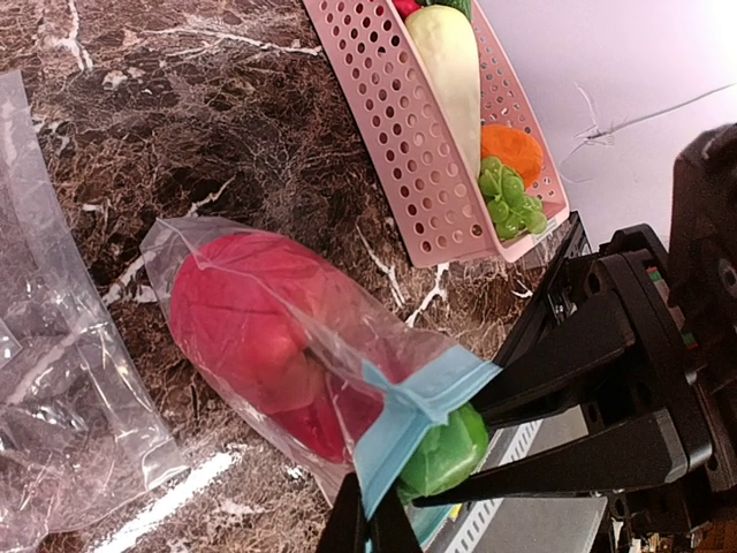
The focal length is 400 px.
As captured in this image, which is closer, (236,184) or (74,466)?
(74,466)

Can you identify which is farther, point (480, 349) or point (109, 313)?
point (480, 349)

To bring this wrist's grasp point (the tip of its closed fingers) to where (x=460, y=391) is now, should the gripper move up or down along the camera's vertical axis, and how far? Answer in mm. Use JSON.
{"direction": "up", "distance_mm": 27}

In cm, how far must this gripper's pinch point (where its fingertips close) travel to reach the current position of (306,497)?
14.7

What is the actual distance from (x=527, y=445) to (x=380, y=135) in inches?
14.01

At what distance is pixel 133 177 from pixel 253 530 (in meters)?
0.205

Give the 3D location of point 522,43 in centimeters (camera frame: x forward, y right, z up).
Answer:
(59.6, 30.1, 43.1)

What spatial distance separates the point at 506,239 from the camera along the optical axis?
29.7 centimetres

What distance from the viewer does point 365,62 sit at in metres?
0.274

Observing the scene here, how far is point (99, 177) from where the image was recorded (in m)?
0.171

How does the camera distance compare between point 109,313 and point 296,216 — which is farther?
point 296,216

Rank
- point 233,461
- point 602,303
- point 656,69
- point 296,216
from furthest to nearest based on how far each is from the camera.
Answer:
point 656,69
point 296,216
point 233,461
point 602,303

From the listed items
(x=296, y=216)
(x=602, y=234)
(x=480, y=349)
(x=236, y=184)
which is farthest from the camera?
(x=602, y=234)

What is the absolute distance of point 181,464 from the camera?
170mm

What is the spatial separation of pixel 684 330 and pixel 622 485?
5.0cm

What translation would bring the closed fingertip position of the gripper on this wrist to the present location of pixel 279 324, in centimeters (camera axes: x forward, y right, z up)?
(2.3, -2.6, 4.0)

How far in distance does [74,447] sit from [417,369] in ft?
0.527

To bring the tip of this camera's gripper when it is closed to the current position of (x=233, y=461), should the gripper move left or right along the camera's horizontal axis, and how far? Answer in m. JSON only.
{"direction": "left", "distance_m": 0.070}

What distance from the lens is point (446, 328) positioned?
33.0 cm

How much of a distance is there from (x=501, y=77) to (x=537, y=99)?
0.322 m

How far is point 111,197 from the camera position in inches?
6.86

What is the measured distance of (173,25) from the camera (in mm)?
211

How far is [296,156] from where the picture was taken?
260 millimetres

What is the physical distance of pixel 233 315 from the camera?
11.9 centimetres

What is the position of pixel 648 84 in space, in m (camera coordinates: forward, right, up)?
(0.491, 0.496, 0.330)

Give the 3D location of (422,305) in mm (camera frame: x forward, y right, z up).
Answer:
(315, 51, -22)

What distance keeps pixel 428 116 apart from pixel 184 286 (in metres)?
0.200
